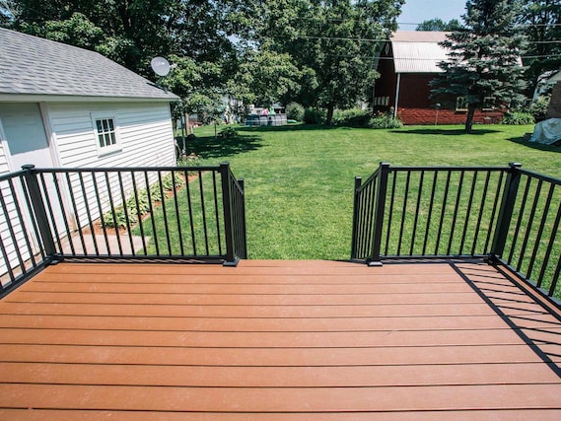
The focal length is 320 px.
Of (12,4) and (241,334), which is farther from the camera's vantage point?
(12,4)

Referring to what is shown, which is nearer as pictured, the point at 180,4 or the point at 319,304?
the point at 319,304

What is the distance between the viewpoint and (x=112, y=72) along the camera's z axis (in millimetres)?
9132

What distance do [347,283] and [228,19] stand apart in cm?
1252

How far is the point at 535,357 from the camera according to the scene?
6.45ft

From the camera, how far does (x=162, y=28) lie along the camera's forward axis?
12663mm

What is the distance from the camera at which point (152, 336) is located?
2188 mm

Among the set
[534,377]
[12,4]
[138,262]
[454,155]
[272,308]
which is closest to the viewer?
[534,377]

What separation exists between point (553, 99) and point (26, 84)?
20786mm

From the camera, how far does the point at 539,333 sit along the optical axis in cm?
216

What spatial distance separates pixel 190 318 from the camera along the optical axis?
7.77 feet

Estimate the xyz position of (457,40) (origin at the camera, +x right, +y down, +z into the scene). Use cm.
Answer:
(923, -881, 1663)

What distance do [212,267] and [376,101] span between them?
2639 cm

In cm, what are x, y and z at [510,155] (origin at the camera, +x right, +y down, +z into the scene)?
(812, -195, 1129)

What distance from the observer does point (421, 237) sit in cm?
520

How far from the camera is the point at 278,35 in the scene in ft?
45.9

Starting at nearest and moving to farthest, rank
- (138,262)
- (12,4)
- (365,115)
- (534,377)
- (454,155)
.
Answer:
(534,377) → (138,262) → (454,155) → (12,4) → (365,115)

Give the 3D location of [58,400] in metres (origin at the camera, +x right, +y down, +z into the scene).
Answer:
(-1.18, 1.01, 1.71)

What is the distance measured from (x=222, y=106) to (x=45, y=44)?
5794 mm

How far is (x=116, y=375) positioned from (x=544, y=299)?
10.2ft

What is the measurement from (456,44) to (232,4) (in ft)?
39.4

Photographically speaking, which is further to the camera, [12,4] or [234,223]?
[12,4]

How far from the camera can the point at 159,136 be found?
1037 centimetres
